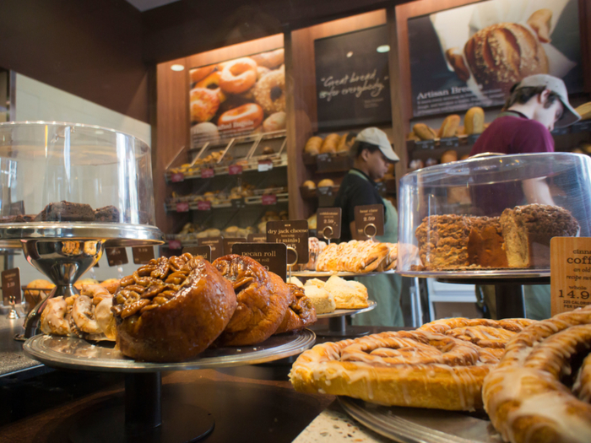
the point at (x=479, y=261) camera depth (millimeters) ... 887
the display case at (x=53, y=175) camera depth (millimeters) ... 901
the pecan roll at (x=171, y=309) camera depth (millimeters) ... 475
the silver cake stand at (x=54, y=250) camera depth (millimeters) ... 766
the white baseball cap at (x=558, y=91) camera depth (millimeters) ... 1670
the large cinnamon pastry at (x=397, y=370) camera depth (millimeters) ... 417
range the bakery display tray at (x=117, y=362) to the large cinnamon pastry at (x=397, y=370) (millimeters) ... 259
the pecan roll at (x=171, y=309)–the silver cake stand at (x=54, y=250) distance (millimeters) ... 374
